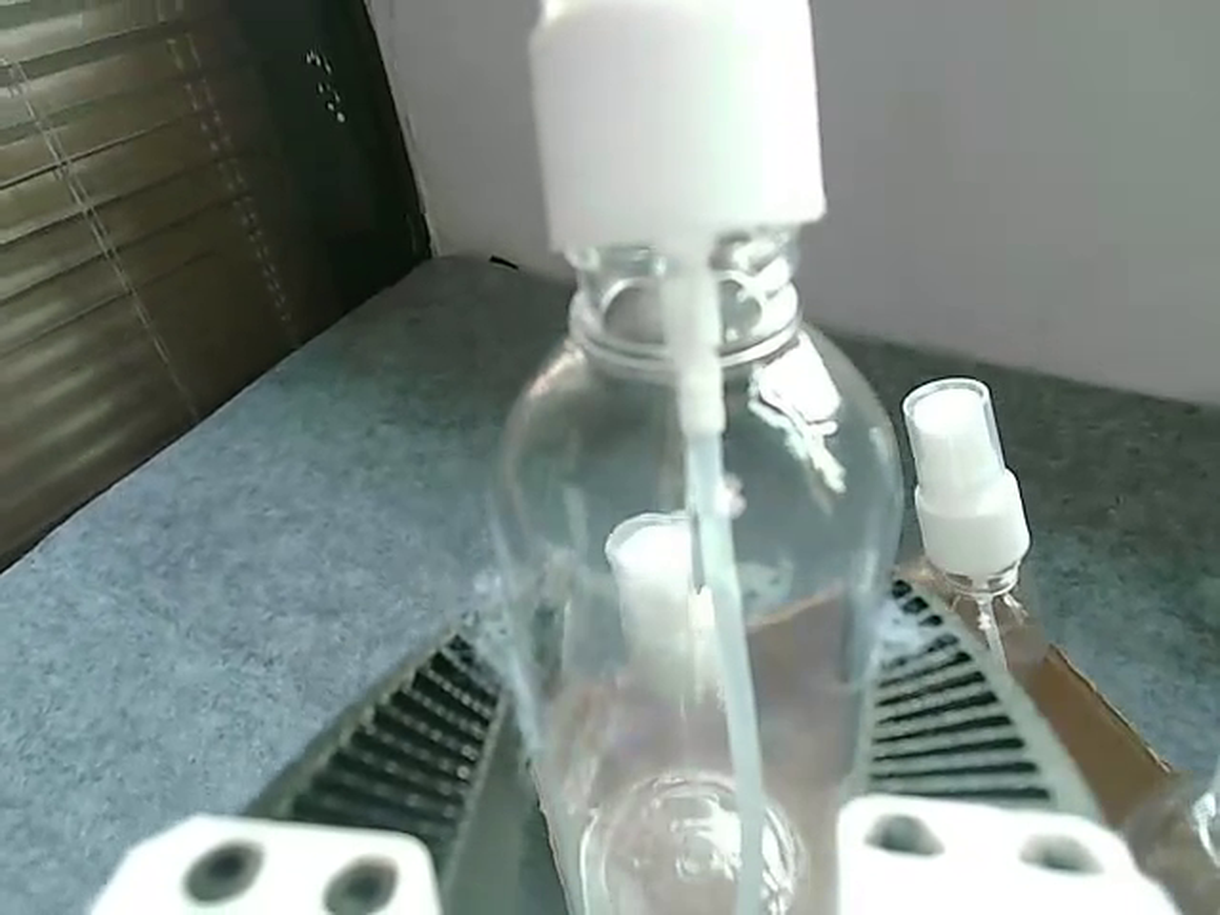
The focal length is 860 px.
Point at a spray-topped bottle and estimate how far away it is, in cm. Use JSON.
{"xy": [967, 494], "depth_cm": 19.7}
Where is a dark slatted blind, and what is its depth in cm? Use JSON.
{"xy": [159, 277], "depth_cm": 49.3}
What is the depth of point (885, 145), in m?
0.393
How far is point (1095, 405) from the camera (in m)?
0.404
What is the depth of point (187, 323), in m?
0.512
